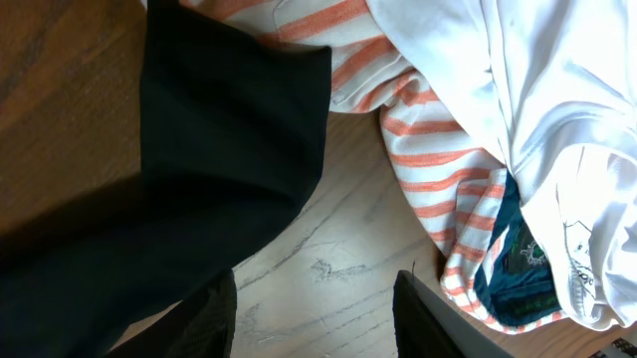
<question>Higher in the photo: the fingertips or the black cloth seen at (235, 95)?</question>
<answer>The black cloth seen at (235, 95).</answer>
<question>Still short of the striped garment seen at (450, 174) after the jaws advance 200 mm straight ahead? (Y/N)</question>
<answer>N.</answer>
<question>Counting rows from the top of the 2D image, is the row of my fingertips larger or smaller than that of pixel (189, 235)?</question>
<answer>Larger.</answer>
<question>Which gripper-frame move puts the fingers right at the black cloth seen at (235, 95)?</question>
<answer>Left by 44 mm, up by 39 mm, forward by 105 mm.</answer>
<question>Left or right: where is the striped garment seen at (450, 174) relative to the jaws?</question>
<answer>Right.</answer>
